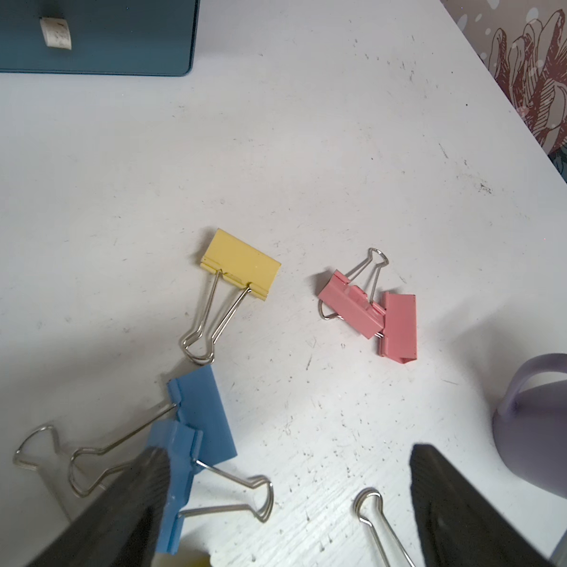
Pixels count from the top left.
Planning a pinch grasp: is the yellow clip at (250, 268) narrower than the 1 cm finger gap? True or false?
False
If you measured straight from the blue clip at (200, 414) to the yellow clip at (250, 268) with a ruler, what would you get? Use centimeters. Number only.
9.3
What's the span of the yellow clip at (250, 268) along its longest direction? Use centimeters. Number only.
5.0
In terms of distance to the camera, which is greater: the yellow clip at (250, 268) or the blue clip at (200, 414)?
yellow clip
